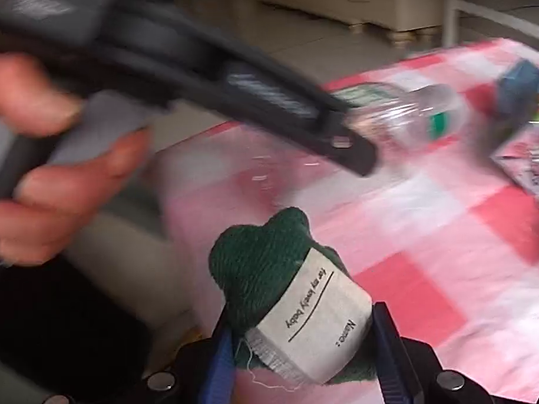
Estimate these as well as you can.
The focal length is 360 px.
### gripper aperture needed for the white tag @ [317, 324]? Report lengths in inches.
1.2 inches

### I want to know how far the white tag @ [317, 324] is from the camera. Report lengths in inches.
4.3 inches

